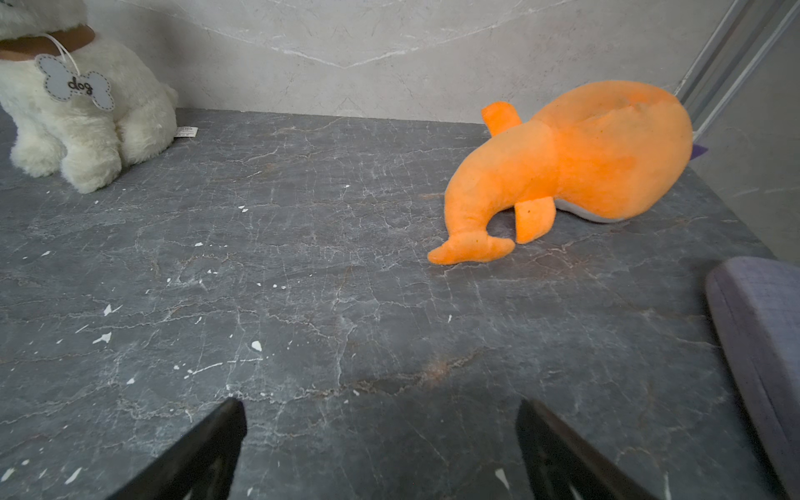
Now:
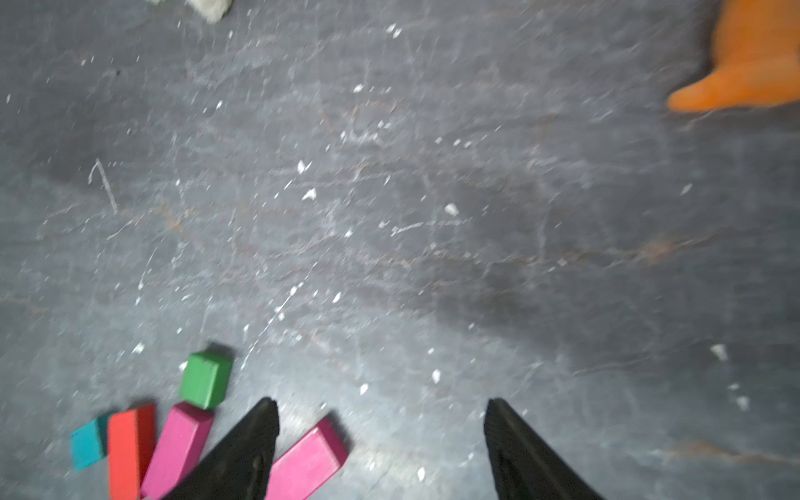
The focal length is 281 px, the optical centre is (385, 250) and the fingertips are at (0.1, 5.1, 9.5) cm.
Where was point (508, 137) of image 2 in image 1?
[318, 282]
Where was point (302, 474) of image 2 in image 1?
out of view
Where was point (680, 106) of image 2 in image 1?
[435, 260]
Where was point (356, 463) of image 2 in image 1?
out of view
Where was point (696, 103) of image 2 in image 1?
[442, 258]
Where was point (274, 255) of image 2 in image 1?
[11, 419]
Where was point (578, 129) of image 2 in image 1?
[371, 276]
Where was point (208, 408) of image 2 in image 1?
out of view
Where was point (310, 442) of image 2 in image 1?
out of view
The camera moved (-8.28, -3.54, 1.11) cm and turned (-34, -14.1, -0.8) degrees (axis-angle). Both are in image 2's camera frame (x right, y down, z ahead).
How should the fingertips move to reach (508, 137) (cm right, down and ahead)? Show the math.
In image 1: (318, 282)
Lens distortion: small
With the camera's turn undone = (318, 282) rotated by (34, 14.1, 0.8) degrees = (388, 104)
Shift in x = 388 - 508 = -120 px
Pixels from centre = 388 - 385 = 3 px
Depth = (focal length × move right - pixels from centre × move ahead) / shift = (281 × (-8.28) - 3 × 1.11) / (-120) = (-2326.68 - 3.33) / (-120) = -2330.01 / (-120) = 19.4 cm
Right of the camera ≈ 8.5 cm
Down from the camera ≈ -7.3 cm
From the fingertips = (right, down, depth) - fingertips = (8.5, -7.3, 19.4) - (0.1, 5.1, 9.5) = (8.4, -12.4, 9.9) cm
Between the fingers? no
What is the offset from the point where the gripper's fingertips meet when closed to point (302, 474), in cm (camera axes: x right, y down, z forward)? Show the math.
In image 1: out of view, so can't triangulate
Estimated depth ≈ 18.1 cm
Right of the camera ≈ -5.3 cm
Down from the camera ≈ 13.5 cm
From the fingertips = (right, down, depth) - fingertips = (-5.3, 13.5, 18.1) - (0.1, 5.1, 9.5) = (-5.4, 8.4, 8.6) cm
Between the fingers? no
